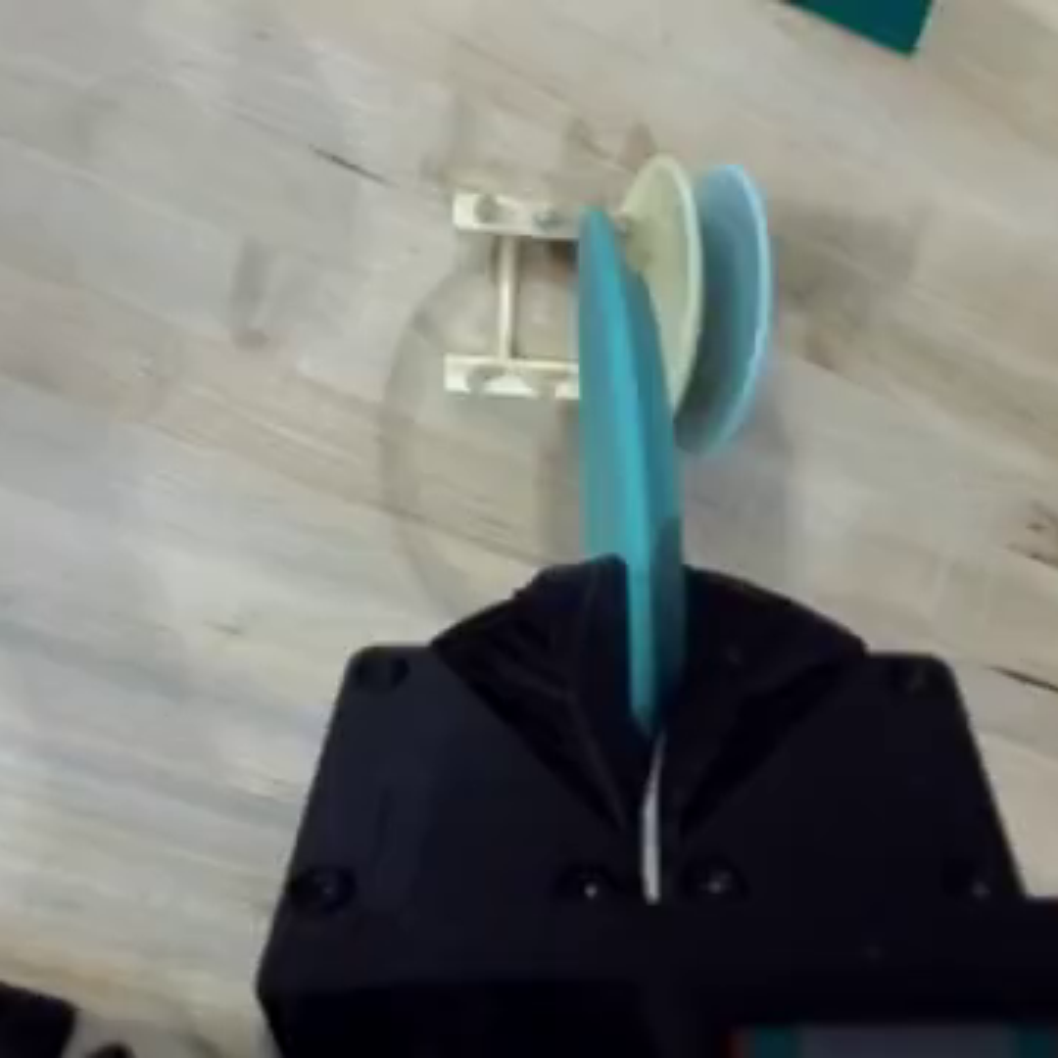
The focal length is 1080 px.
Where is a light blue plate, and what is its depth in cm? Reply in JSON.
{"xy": [733, 221], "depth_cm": 39.2}
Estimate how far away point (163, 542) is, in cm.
47.0
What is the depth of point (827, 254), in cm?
48.8
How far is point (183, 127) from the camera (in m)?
0.439
